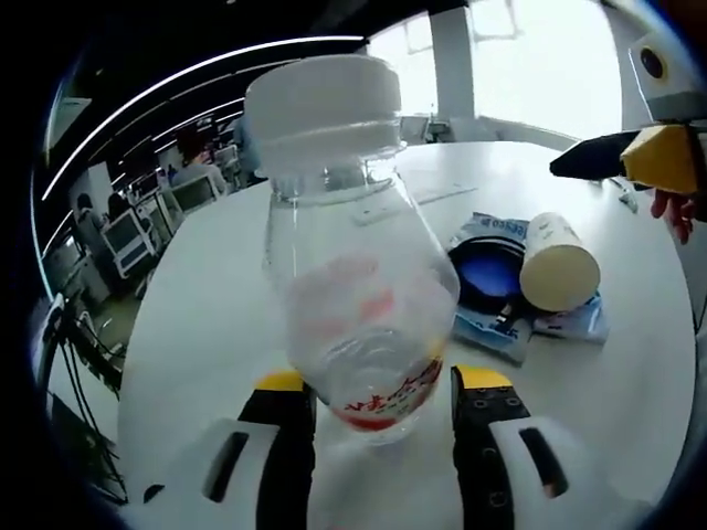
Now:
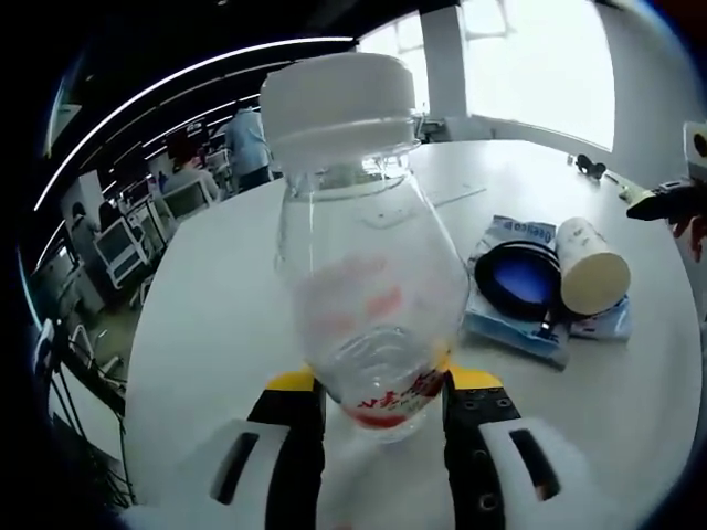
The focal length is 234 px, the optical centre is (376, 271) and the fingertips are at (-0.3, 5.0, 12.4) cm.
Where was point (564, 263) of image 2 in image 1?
[526, 256]
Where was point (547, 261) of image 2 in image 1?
[519, 257]
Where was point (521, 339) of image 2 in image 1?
[473, 330]
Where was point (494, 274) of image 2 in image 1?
[461, 268]
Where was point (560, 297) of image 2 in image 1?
[521, 291]
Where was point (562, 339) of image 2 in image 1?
[522, 335]
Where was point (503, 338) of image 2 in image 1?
[456, 329]
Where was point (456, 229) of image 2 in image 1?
[445, 229]
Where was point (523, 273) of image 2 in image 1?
[492, 268]
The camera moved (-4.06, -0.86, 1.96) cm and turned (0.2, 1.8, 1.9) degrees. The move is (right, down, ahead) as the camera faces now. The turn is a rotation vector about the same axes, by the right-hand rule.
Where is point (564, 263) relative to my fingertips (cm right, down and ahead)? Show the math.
Same point in image 1: (526, 256)
Lens distortion: too large to triangulate
Estimated depth ≈ 15.2 cm
Right of the camera ≈ 16.0 cm
Down from the camera ≈ -0.7 cm
Offset = (right, down, depth) - fingertips = (16.0, -0.7, 15.2) - (-0.3, 5.0, 12.4) = (16.3, -5.7, 2.8) cm
Would the fingertips close on that exact spot? no
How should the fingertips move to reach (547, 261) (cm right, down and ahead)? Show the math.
Same point in image 1: (519, 257)
Lens distortion: too large to triangulate
Estimated depth ≈ 21.6 cm
Right of the camera ≈ 19.6 cm
Down from the camera ≈ -1.1 cm
Offset = (right, down, depth) - fingertips = (19.6, -1.1, 21.6) - (-0.3, 5.0, 12.4) = (19.9, -6.1, 9.2) cm
Would the fingertips close on that exact spot? no
